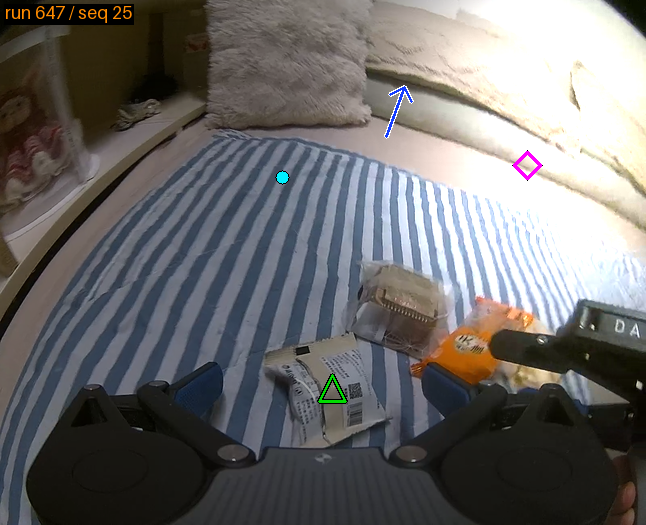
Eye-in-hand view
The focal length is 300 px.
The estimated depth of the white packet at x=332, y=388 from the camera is 16.4cm.
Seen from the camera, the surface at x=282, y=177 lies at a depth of 33.0cm.
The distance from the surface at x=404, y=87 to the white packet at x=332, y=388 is 72.7cm.
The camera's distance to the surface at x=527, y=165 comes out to 63.9cm.
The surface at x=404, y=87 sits 58.5cm from the camera.
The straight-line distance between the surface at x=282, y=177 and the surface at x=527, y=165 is 72.3cm.
